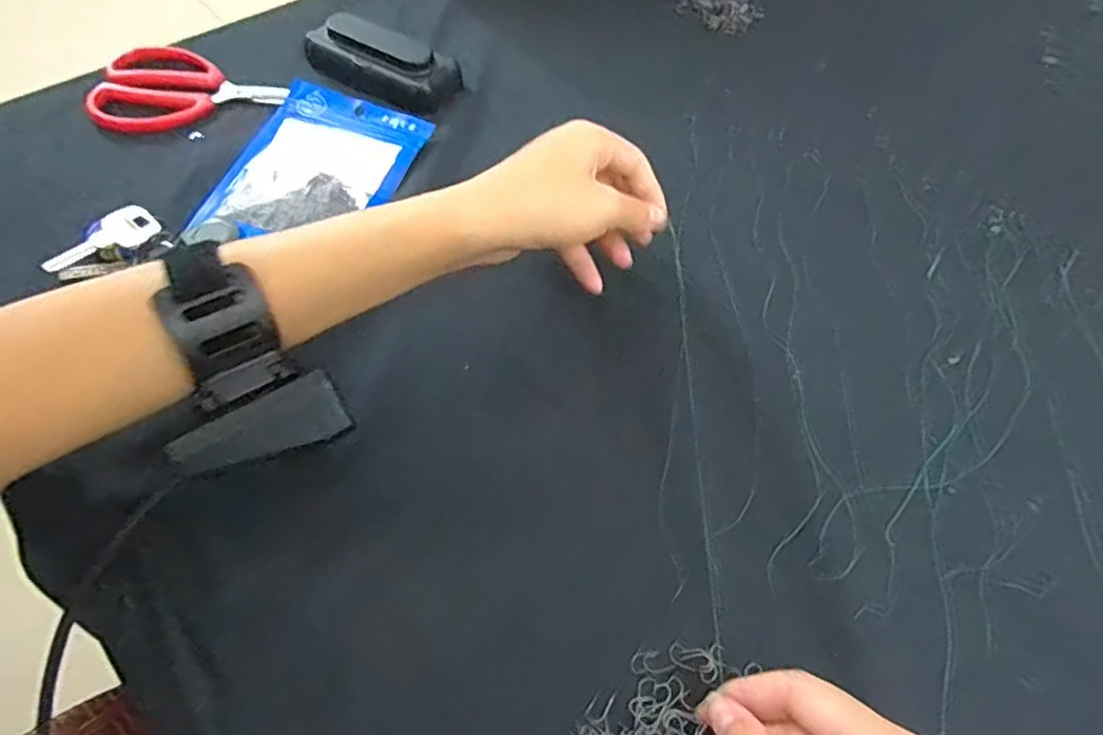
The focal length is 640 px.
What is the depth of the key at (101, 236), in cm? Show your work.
Endpoints: (43, 270), (152, 215)
Actual size ≈ 6.6 cm
Apparent size = √((152 − 43)² + (270 − 215)²) = 122 px
Depth = focal length × actual size / apparent size = 640 × 6.6 / 122 = 34.6 cm
